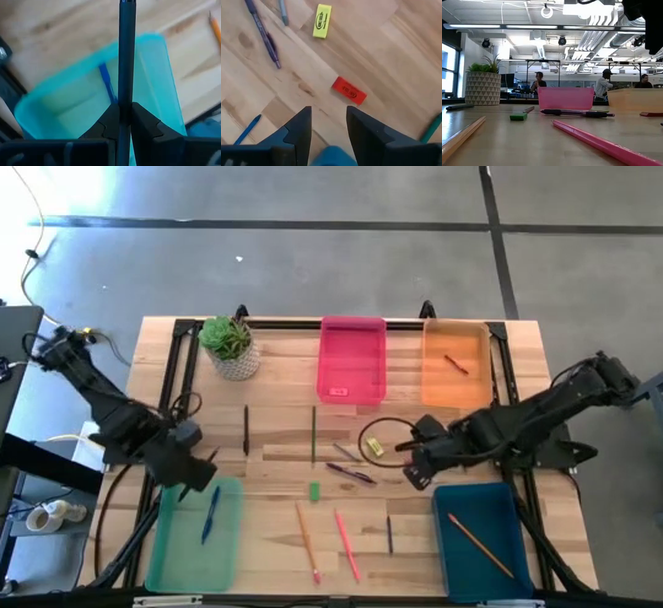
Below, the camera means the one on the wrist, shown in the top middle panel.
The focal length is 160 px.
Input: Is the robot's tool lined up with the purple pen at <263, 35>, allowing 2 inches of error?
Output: no
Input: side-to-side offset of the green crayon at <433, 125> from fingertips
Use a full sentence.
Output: The side offset from the fingertips to the green crayon at <433, 125> works out to 6 inches right.
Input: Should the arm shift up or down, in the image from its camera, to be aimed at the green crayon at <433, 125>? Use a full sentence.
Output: The gripper, to aim squarely at the green crayon at <433, 125>, must move in the image down.
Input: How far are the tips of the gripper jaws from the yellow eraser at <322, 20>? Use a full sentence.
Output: The yellow eraser at <322, 20> sits 7 inches from the gripper's fingertips.
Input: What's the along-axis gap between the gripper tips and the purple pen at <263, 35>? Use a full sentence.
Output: Looking down the gripper's axis, the fingertips are behind the purple pen at <263, 35> by 6 inches.
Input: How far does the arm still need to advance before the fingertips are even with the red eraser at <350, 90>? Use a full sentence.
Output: The gripper's remaining advance to be level with the red eraser at <350, 90> is 5 inches.
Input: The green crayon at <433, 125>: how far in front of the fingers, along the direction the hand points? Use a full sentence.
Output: The along-axis distance from the fingertips to the green crayon at <433, 125> works out to 3 inches.
